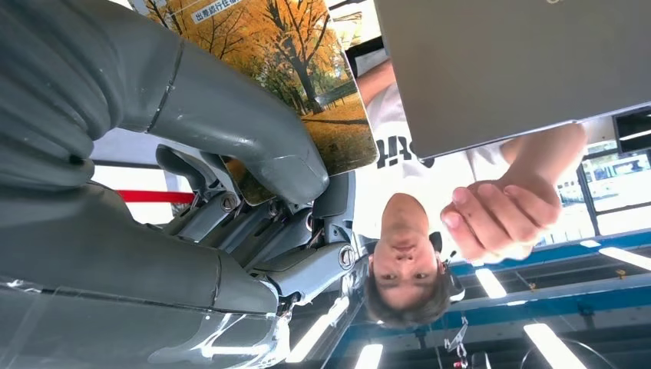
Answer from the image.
- which one closer to camera, the surface at [494, 23] or the surface at [576, 108]?
- the surface at [576, 108]
- How far does the surface at [600, 78] lie from the point of view of this shot? No need to be exact.
- 28 cm
- Say which is nearer to the lens: the surface at [151, 166] or the surface at [540, 65].
- the surface at [540, 65]
- Does the surface at [587, 38] sit beyond the 12 cm mark from the camera?
- yep
- What's the depth of the surface at [516, 61] in this frame? No need to be exact.
- 30 cm
